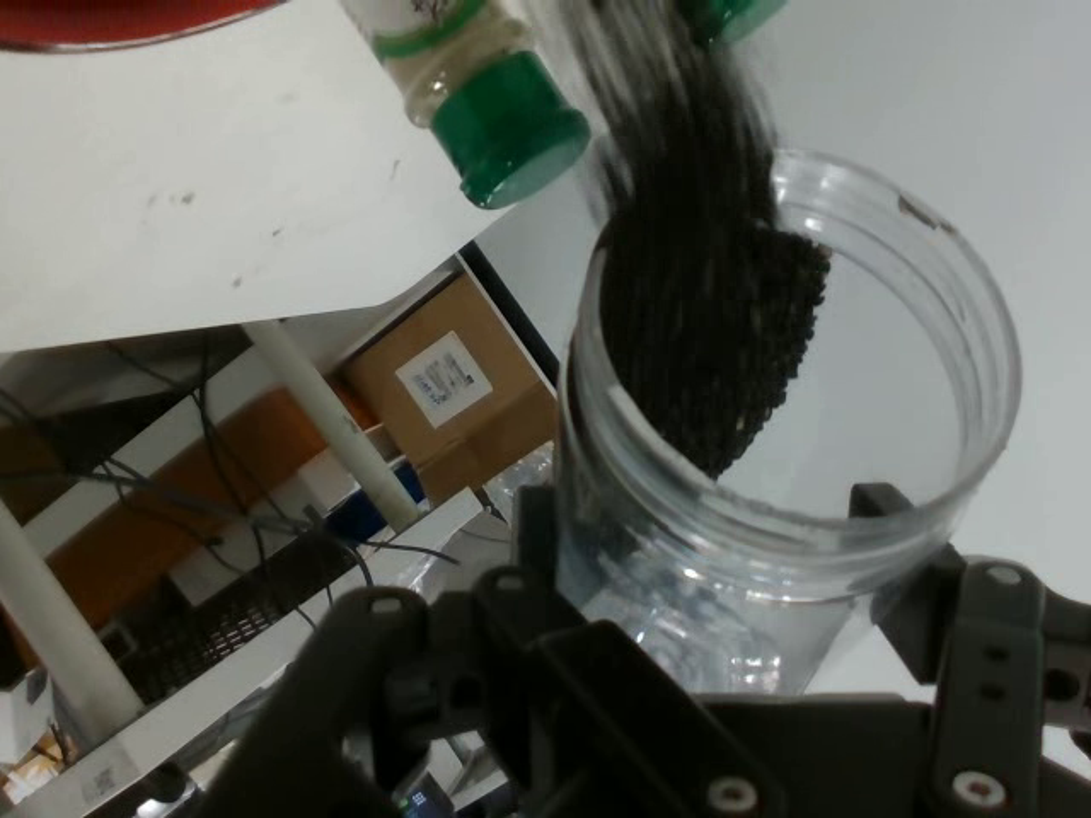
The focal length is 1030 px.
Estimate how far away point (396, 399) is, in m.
1.41
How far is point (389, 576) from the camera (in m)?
0.99
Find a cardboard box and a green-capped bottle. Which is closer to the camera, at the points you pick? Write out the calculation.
Cardboard box: at (445, 384), depth ≈ 137.9 cm
Green-capped bottle: at (488, 101), depth ≈ 24.8 cm
Comparison: 24.8 < 137.9
Answer: green-capped bottle
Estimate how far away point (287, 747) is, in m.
0.11
